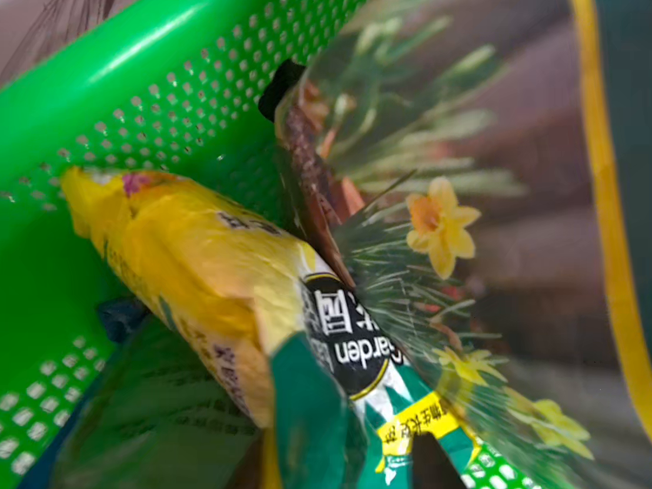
Which is nearer in depth, the surface at (251, 311) or the surface at (2, 107)? Return JSON.
=> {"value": "surface at (251, 311)"}
closer to camera: the surface at (244, 472) or the surface at (68, 241)? Return JSON.
=> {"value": "surface at (244, 472)"}
What is the depth value of the surface at (198, 93) (metres)? Return JSON.
=> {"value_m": 0.156}
Compare the depth of the surface at (66, 135) and the surface at (57, 16); which is closer to the camera? Return JSON.
=> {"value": "surface at (66, 135)"}
Measure how far the surface at (251, 311) and the surface at (198, 93) are from each other. (Unit: metres) Return JSON.
=> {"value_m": 0.097}
Estimate the real-world distance between the surface at (68, 241) and the surface at (244, 472). (Unit: metres) Return JSON.
=> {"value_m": 0.133}
